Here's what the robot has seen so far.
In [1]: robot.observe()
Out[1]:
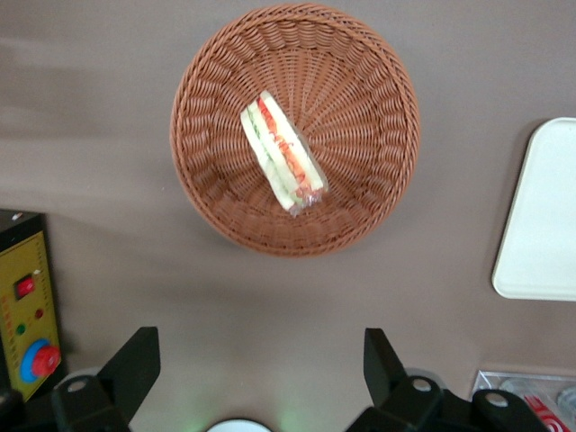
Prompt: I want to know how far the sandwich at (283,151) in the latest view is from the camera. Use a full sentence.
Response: The sandwich at (283,151) in the latest view lies at roughly 37.5 cm from the camera.

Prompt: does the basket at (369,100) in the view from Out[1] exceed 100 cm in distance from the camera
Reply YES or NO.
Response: NO.

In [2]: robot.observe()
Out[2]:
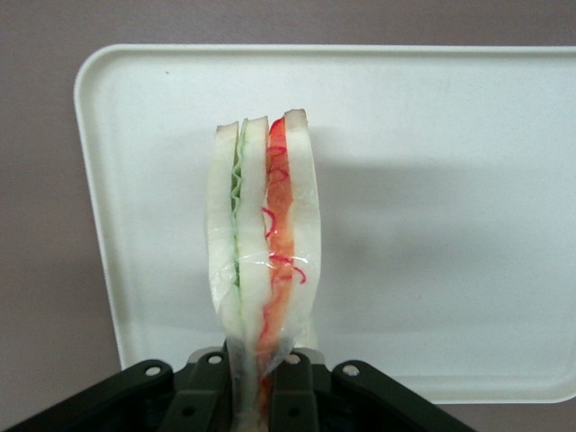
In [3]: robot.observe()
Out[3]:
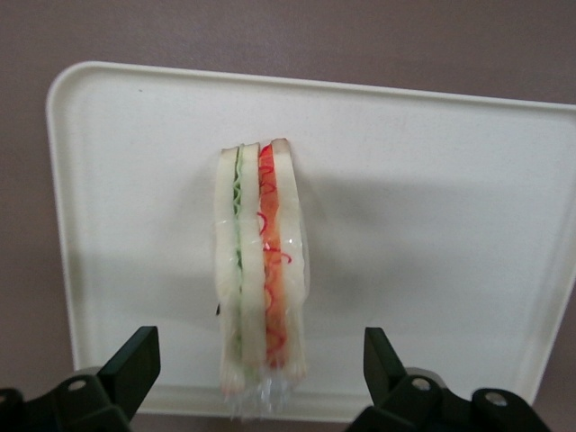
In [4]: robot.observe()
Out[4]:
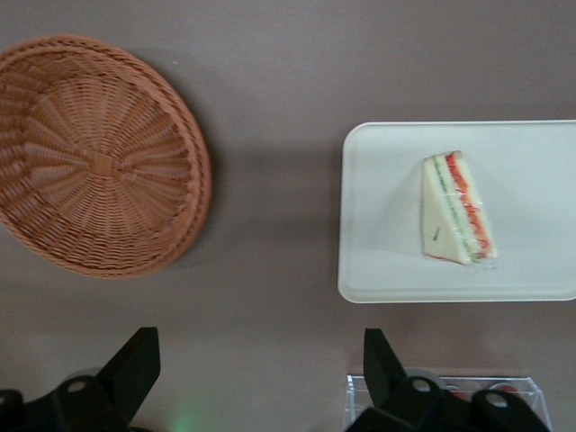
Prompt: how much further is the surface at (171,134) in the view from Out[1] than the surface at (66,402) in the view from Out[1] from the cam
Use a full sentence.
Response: The extra depth of the surface at (171,134) in the view from Out[1] over the surface at (66,402) in the view from Out[1] is 31.1 cm.

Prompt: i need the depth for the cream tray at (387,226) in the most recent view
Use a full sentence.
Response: The camera sees the cream tray at (387,226) in the most recent view at a depth of 49.2 cm.

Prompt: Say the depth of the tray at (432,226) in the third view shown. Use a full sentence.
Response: The depth of the tray at (432,226) in the third view shown is 25.7 cm.

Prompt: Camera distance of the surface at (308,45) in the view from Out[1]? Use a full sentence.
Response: From where the picture was taken, the surface at (308,45) in the view from Out[1] is about 40.9 cm away.

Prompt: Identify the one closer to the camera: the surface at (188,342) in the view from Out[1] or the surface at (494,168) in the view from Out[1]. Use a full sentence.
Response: Measured from the camera, the closer of the surface at (188,342) in the view from Out[1] and the surface at (494,168) in the view from Out[1] is the surface at (494,168) in the view from Out[1].

